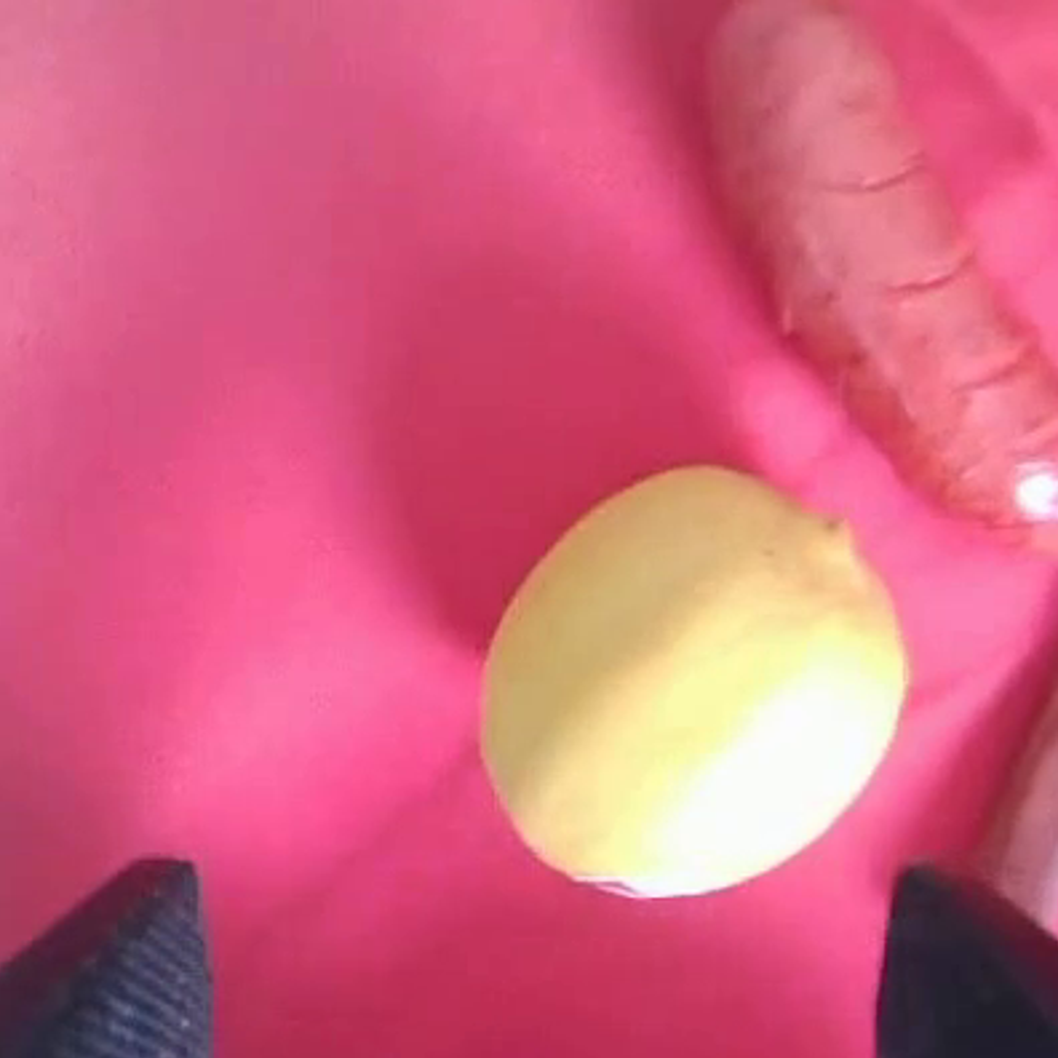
### If every pixel's y were replaced by height minus y, which side would the lemon land on, right or left?
right

### For a person standing where the camera is and facing the same way, which hand, left or right, is nearer to the sausage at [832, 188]?
right

### Which way should I slide the picture under the crop box to centre the sausage, right or left?
left

### Suppose a robot must pull the lemon, not push it, so it ends up further off-centre in the image. Which side of the lemon should the gripper hold, left or right?
right

